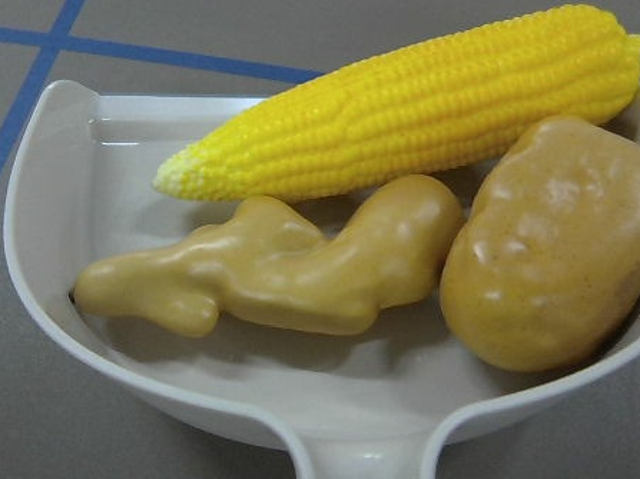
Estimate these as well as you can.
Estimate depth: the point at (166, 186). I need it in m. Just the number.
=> 0.221
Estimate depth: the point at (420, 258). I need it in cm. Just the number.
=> 20.3
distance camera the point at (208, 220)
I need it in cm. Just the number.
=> 23.5
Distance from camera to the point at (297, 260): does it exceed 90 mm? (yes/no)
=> Yes
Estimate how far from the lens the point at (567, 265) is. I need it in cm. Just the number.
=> 18.2
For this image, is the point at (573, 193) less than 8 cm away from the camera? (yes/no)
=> No
